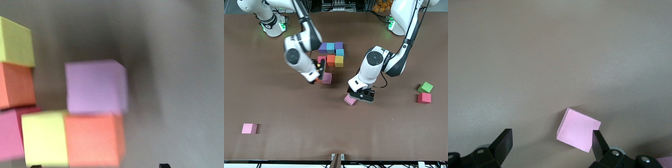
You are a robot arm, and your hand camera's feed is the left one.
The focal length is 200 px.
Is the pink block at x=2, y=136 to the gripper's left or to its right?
left
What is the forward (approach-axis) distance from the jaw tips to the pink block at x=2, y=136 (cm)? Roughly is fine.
around 9 centimeters
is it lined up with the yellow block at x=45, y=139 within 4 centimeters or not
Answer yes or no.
no
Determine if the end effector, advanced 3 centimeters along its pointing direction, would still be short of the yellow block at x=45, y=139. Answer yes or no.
yes
